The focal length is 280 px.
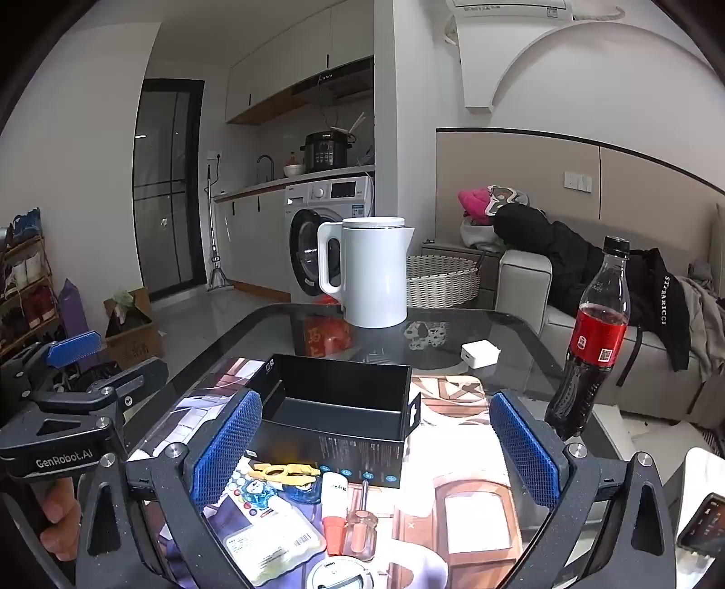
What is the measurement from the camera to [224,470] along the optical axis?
70 mm

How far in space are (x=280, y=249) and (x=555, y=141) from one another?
193.0cm

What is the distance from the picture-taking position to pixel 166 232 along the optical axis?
73.36 inches

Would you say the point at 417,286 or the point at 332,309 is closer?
the point at 332,309

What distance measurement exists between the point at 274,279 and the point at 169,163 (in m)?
1.541

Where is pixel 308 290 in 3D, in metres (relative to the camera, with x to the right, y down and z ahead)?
(-0.375, -0.132, 1.525)

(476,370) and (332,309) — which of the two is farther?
(332,309)

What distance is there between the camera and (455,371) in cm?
42.9

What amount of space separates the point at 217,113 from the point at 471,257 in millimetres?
2668

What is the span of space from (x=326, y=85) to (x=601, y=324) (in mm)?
2074

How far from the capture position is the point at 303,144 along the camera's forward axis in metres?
2.015

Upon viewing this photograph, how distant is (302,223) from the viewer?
1.458m

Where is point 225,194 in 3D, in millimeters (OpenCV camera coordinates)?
(-1312, -1050, 2022)

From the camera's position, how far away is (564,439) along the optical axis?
0.261m

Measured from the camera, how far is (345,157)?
4.987ft

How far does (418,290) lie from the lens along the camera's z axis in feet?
3.380

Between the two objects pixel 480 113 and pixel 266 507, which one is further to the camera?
pixel 480 113

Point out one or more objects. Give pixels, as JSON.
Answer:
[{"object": "glass table", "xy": [520, 335]}]
